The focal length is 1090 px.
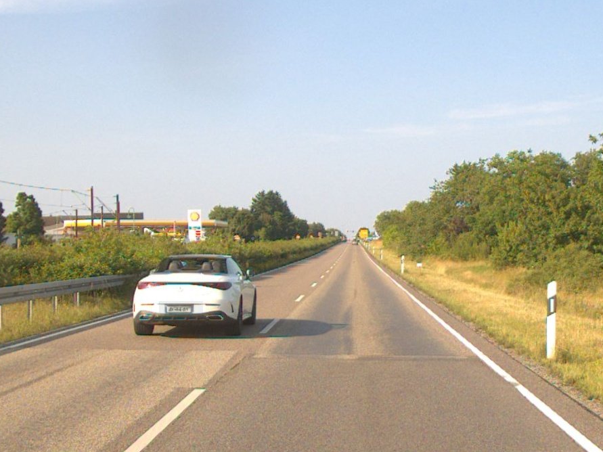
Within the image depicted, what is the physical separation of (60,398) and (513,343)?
8918 mm

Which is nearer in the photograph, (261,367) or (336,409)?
(336,409)

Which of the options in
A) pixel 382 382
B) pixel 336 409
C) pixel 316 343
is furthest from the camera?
pixel 316 343

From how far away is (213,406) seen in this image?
10.8 metres

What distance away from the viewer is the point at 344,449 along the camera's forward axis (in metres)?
8.41

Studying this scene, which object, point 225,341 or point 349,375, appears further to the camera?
point 225,341

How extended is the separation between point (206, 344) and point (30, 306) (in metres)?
9.26

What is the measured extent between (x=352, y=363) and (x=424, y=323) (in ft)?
26.7

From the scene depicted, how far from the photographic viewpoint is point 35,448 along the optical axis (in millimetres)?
8465

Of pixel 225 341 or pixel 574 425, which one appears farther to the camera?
pixel 225 341

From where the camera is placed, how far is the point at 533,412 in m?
10.3

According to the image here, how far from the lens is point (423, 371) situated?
13.9 m

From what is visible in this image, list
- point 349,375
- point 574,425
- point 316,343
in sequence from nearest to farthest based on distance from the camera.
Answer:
point 574,425
point 349,375
point 316,343

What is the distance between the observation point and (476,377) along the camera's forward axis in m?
13.2

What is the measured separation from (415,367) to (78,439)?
6361 millimetres

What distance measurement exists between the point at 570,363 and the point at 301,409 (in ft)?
19.8

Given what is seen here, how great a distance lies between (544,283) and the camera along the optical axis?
4501 centimetres

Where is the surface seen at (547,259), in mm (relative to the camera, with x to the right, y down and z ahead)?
(12567, 1623, 54995)

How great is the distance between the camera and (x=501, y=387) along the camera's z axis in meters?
12.2

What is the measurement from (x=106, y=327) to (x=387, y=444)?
13.9 metres

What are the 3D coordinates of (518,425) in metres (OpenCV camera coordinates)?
(1.93, 1.69, 9.57)

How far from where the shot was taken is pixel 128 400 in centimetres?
1137

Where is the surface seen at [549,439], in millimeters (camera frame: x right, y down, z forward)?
(2048, 1681, 8886)
